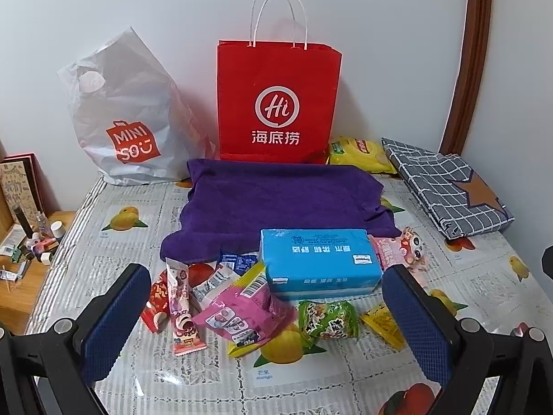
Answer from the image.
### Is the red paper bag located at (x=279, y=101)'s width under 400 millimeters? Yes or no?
Yes.

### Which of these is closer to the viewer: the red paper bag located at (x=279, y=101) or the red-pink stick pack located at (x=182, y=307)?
red-pink stick pack

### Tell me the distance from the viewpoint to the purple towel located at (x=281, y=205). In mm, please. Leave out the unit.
508

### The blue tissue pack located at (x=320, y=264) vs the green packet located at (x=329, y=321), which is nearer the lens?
green packet

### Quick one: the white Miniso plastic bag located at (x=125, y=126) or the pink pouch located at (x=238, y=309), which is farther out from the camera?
white Miniso plastic bag

